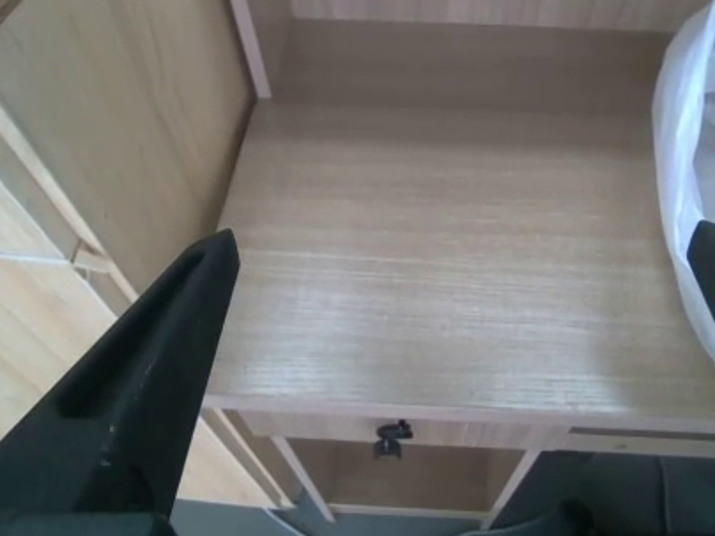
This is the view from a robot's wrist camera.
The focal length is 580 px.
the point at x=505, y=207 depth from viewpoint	45.9 centimeters
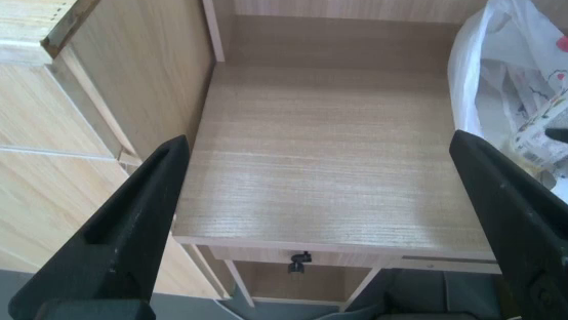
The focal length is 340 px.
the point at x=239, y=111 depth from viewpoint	47.3 centimeters
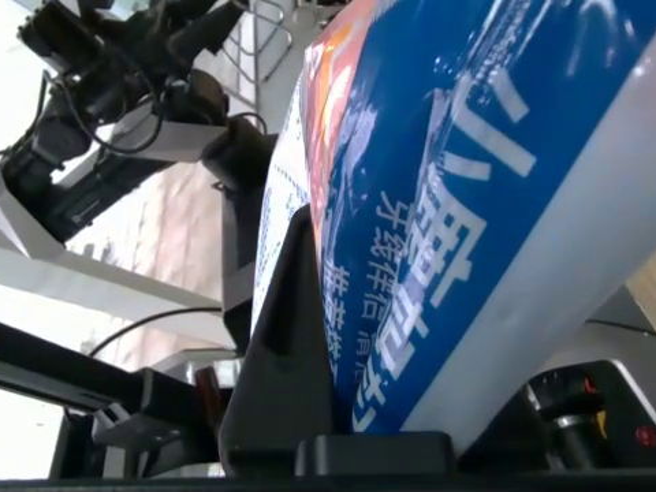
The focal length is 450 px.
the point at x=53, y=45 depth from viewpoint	45.7 centimeters
